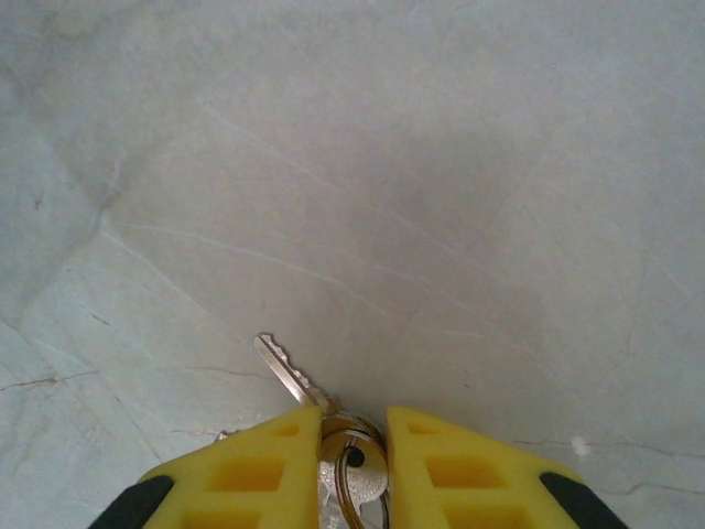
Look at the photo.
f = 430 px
depth reading for the key at x=289, y=374: 10 cm
depth reading for the worktop at x=441, y=165: 8 cm
depth reading for the spot at x=258, y=151: 9 cm
depth reading for the spot at x=691, y=187: 8 cm
depth reading for the spot at x=473, y=454: 7 cm
depth reading for the spot at x=82, y=398: 11 cm
sensor-to-spot at x=98, y=379 distance: 11 cm
